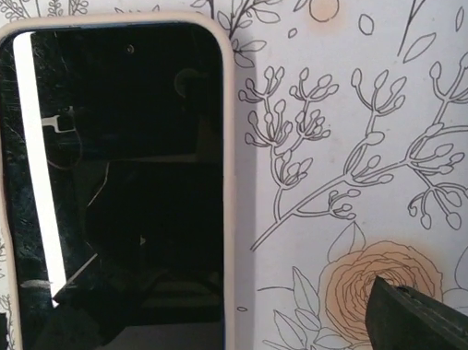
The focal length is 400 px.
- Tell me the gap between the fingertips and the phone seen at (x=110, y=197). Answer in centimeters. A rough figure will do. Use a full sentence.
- The phone seen at (x=110, y=197) sits 5 centimeters from the gripper's fingertips.
